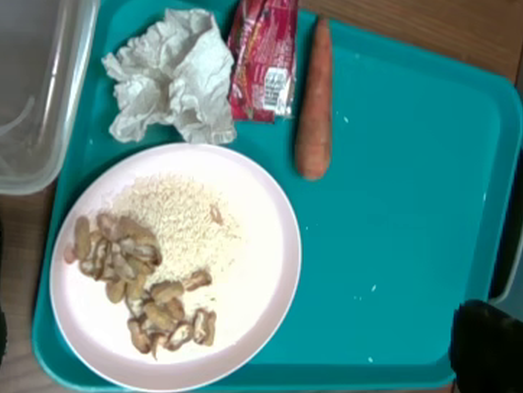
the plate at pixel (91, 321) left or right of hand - left
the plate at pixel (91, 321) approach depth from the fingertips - 17.7 cm
